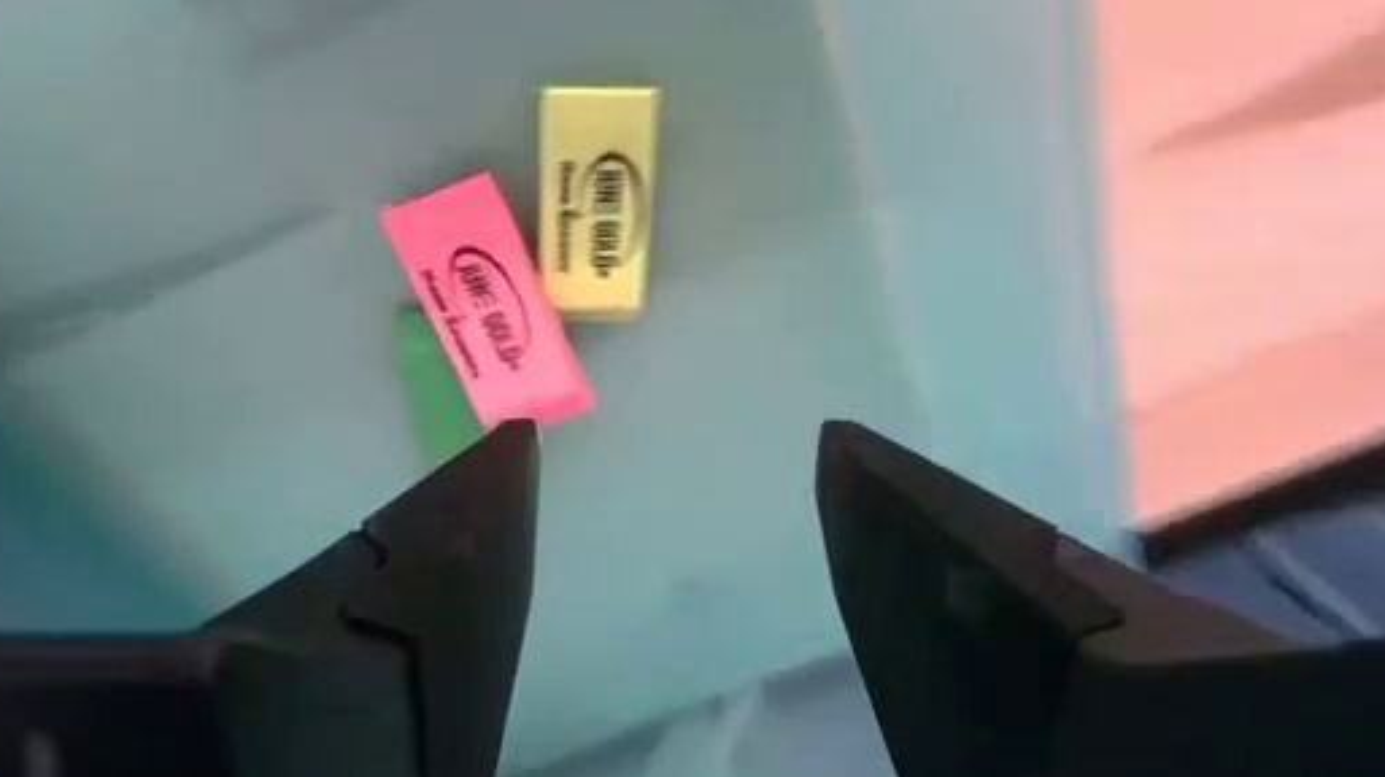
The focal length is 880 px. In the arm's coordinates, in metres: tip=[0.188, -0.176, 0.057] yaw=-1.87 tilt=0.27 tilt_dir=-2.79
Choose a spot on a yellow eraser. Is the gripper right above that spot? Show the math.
Yellow eraser: pixel (598, 198)
Where the gripper would land: (611, 232)
Gap right in the image ≈ -0.003 m
Gap up in the image ≈ 0.007 m
Image right, in the arm's axes = (cos(yaw), sin(yaw)) = (cos(-1.87), sin(-1.87)) = (-0.295, -0.956)
Image up, in the arm's axes = (-sin(yaw), cos(yaw)) = (0.956, -0.295)
Move = gap right × image right + gap up × image up = -0.003 × (-0.295, -0.956) + 0.007 × (0.956, -0.295) = (0.008, 0.001) m
Target = tip + move = (0.188, -0.176) + (0.008, 0.001) = (0.196, -0.175) m
Distance to move = √(0.008² + 0.001²) = 0.008 m
Lined up (within 0.02 m)? 0.008 < 0.02, so yes
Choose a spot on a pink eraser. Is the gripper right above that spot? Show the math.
Pink eraser: pixel (487, 303)
Where the gripper would land: (611, 232)
Gap right in the image ≈ -0.025 m
Gap up in the image ≈ -0.012 m
Image right, in the arm's axes = (cos(yaw), sin(yaw)) = (cos(-1.87), sin(-1.87)) = (-0.295, -0.956)
Image up, in the arm's axes = (-sin(yaw), cos(yaw)) = (0.956, -0.295)
Move = gap right × image right + gap up × image up = -0.025 × (-0.295, -0.956) + (-0.012) × (0.956, -0.295) = (-0.004, 0.027) m
Target = tip + move = (0.188, -0.176) + (-0.004, 0.027) = (0.184, -0.149) m
Distance to move = √((-0.004)² + 0.027²) = 0.027 m
Lined up (within 0.02 m)? 0.027 ≥ 0.02, so no
